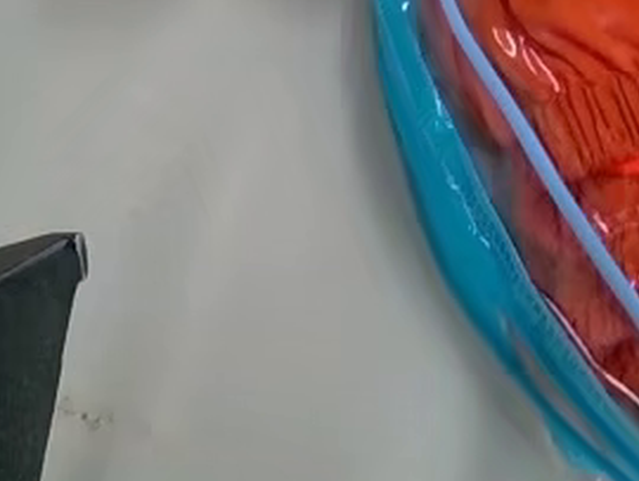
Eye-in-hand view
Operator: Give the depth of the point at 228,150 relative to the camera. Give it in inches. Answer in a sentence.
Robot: The point at 228,150 appears at a camera distance of 10.7 inches.
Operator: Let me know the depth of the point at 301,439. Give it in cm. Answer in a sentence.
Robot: The estimated depth of the point at 301,439 from the camera is 21.7 centimeters.
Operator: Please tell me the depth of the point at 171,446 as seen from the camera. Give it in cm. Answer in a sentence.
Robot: In this image, the depth of the point at 171,446 is roughly 22.0 centimeters.
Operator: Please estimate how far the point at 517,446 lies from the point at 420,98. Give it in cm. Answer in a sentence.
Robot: The point at 517,446 and the point at 420,98 sit about 8.8 centimeters from each other.
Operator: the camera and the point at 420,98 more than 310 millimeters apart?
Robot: no
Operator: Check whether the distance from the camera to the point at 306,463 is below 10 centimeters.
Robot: no
